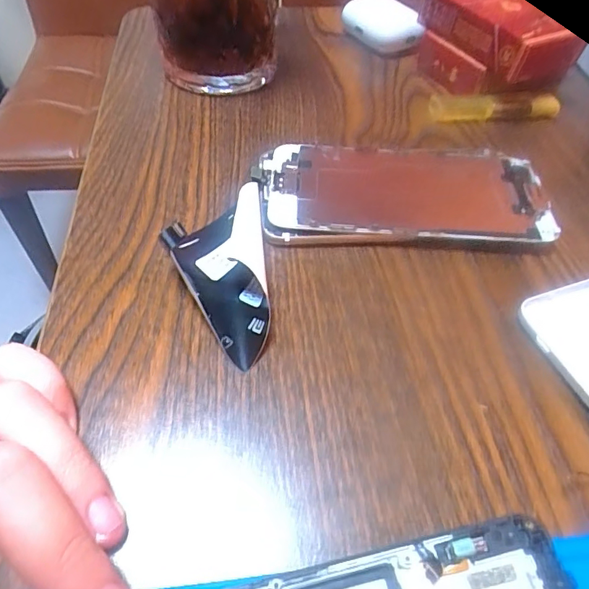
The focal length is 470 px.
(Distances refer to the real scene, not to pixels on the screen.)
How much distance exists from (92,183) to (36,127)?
803 millimetres

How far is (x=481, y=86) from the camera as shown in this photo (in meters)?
0.292

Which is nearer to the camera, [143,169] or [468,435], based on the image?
[468,435]

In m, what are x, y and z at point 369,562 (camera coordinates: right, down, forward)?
(0.021, 0.075, 0.133)

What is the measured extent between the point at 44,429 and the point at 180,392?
0.046m

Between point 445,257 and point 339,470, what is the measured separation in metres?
0.111

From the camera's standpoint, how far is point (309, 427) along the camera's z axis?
6.47 inches

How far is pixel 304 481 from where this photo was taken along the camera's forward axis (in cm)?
15.4

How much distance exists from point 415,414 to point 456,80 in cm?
23.4

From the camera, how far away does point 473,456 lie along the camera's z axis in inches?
6.32

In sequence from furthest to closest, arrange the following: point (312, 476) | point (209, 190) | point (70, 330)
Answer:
point (209, 190)
point (70, 330)
point (312, 476)

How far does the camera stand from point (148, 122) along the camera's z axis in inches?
10.80

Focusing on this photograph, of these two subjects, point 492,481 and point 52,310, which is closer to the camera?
point 492,481

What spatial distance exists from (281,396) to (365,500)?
0.044m

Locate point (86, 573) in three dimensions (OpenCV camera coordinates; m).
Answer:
(-0.052, 0.069, 0.118)

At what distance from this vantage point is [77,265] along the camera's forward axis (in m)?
0.205

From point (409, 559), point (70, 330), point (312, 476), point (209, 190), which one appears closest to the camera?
point (409, 559)

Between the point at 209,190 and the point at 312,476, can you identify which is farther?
the point at 209,190

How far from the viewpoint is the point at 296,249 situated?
215 millimetres

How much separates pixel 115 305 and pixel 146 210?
0.058 m

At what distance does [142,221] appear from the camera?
0.222 meters

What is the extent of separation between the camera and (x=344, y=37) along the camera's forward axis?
35.2 cm

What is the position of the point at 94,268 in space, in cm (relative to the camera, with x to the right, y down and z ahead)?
(-8.6, -1.1, 20.5)
